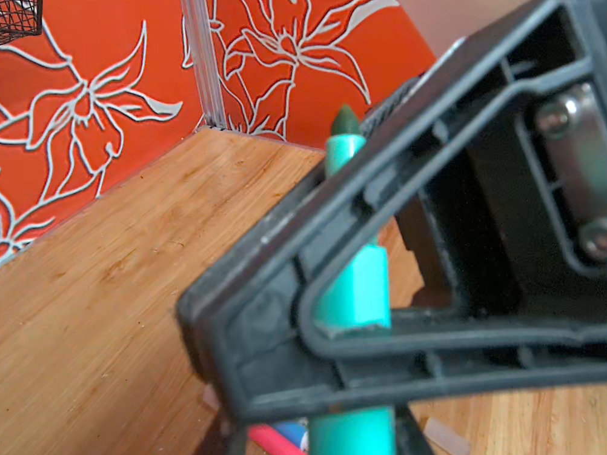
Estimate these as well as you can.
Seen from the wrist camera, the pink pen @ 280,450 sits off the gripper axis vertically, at 24 centimeters down.
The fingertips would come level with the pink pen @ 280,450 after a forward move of 14 centimeters.
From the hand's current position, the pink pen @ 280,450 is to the left.
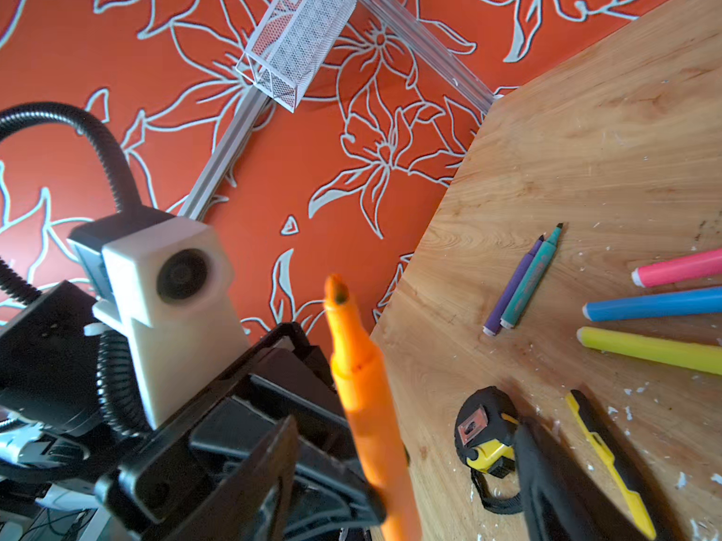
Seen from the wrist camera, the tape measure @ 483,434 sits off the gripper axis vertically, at 16 centimeters down.
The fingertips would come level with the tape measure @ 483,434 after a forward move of 11 centimeters.
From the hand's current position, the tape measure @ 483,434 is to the right.
